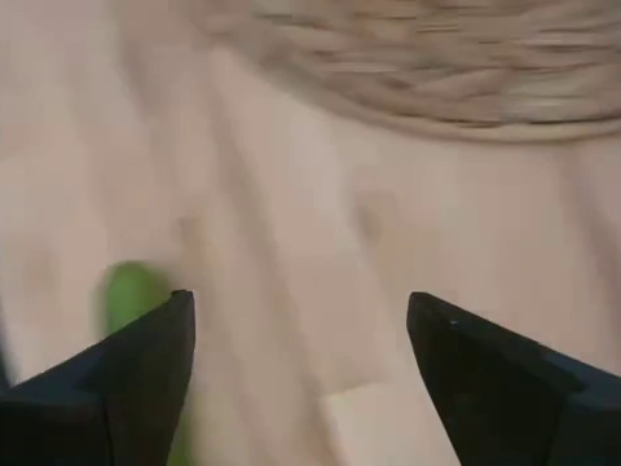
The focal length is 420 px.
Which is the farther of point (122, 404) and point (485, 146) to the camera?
point (485, 146)

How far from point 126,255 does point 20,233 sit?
0.082 meters

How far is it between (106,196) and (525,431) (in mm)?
231

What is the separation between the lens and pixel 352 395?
20.2 cm

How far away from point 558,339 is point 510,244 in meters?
0.043

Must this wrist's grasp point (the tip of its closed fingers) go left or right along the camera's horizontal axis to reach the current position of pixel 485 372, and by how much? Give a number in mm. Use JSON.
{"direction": "right", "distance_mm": 32}

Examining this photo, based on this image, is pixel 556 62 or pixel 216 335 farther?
pixel 216 335

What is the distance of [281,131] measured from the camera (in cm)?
21.1

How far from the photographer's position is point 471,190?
191 millimetres

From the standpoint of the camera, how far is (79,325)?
0.783 feet

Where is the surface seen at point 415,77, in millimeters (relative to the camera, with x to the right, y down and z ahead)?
(46, -69, 190)

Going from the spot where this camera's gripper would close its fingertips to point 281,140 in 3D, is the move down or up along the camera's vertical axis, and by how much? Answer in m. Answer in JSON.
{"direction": "up", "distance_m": 0.065}

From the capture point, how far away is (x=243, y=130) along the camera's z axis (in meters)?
0.215

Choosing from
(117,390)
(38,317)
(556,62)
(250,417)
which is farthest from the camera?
(38,317)

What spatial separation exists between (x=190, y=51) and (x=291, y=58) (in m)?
0.060

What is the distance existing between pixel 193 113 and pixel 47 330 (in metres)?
0.162

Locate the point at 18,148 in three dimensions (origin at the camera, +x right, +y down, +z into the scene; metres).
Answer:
(-0.186, -0.054, 0.251)

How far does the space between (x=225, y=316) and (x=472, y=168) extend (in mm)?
138

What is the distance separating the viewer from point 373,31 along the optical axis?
19.4cm

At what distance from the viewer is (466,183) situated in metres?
0.191

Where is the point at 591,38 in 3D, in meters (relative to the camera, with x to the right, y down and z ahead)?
(0.109, -0.076, 0.176)

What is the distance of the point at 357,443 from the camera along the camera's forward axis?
0.659 feet

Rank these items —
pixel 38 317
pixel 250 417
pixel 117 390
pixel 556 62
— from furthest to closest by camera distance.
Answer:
1. pixel 38 317
2. pixel 250 417
3. pixel 556 62
4. pixel 117 390

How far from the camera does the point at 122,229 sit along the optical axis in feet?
0.762

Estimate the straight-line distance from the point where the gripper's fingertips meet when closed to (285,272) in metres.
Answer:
0.101

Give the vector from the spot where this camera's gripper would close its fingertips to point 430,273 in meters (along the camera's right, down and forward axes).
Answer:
(0.053, -0.001, 0.085)

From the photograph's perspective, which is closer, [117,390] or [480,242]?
[117,390]
